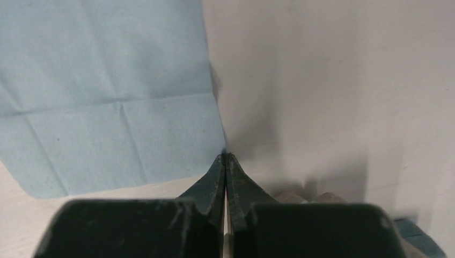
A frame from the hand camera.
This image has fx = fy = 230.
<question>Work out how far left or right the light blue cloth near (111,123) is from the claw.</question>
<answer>6.8cm to the left</answer>
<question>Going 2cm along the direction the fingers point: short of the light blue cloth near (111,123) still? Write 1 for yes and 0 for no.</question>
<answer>0</answer>
